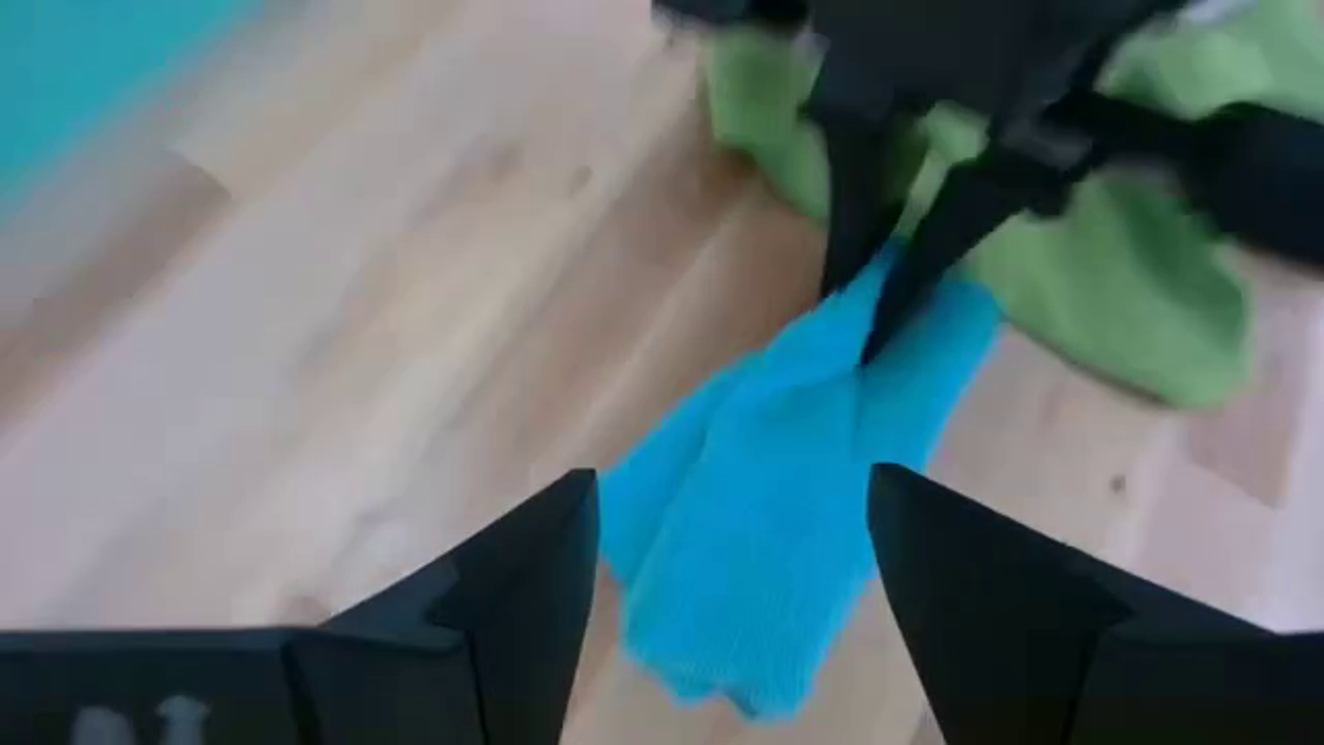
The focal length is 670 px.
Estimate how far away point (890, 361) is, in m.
0.212
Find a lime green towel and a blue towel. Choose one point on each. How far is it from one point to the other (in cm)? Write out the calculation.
Lime green towel: pixel (1109, 278), depth ≈ 25.7 cm
Blue towel: pixel (737, 549), depth ≈ 18.0 cm
Offset across the image ≈ 17.4 cm
Depth offset = 25.7 - 18.0 = 7.7 cm
Straight-line distance = √(offset across the image² + depth offset²) = √(17.4² + 7.7²) = 19.0 cm
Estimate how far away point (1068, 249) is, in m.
0.257
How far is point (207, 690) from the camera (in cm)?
3.5
